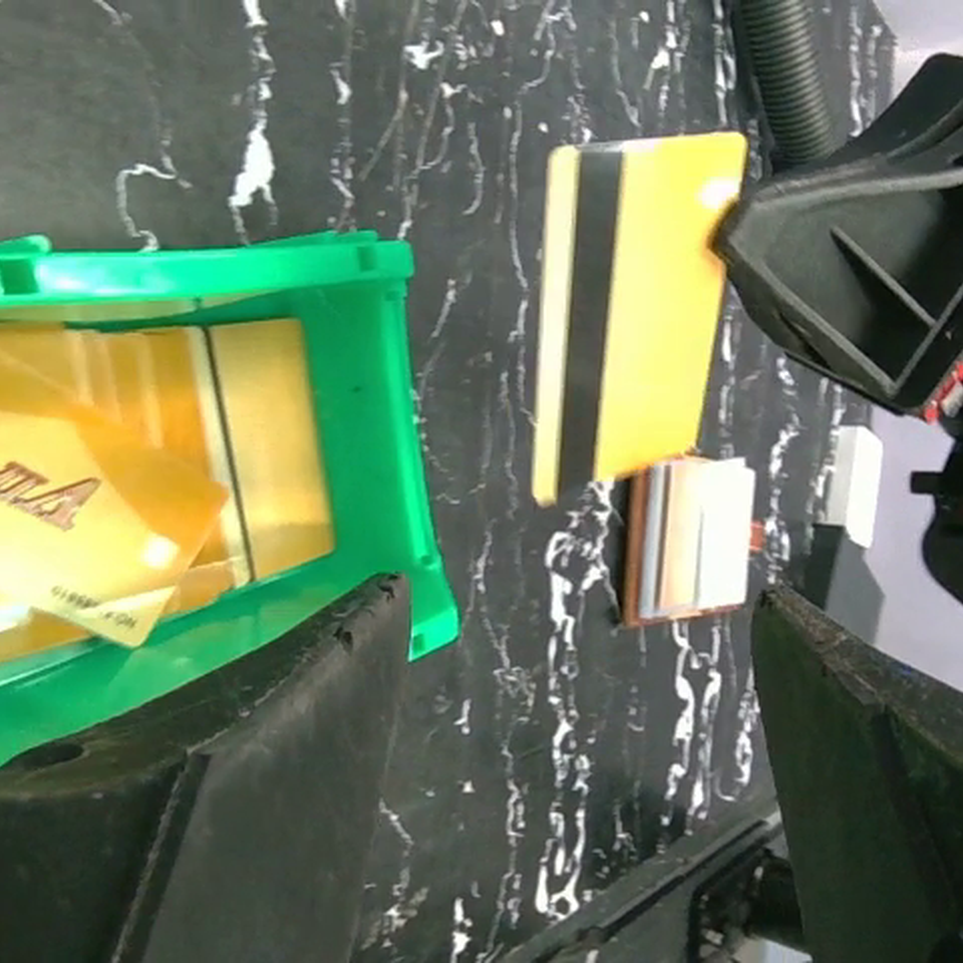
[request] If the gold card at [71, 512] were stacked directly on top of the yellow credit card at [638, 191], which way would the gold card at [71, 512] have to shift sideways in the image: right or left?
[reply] Right
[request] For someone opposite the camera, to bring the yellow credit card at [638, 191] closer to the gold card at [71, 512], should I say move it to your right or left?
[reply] Right
